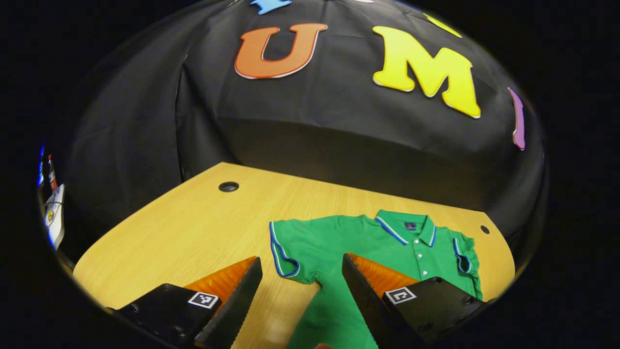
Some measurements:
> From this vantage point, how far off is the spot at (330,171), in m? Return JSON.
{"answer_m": 0.425}
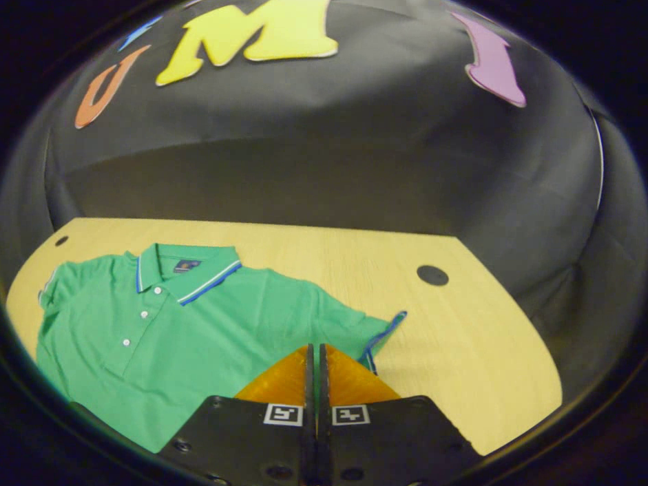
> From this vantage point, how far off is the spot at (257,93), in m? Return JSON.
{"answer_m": 0.244}
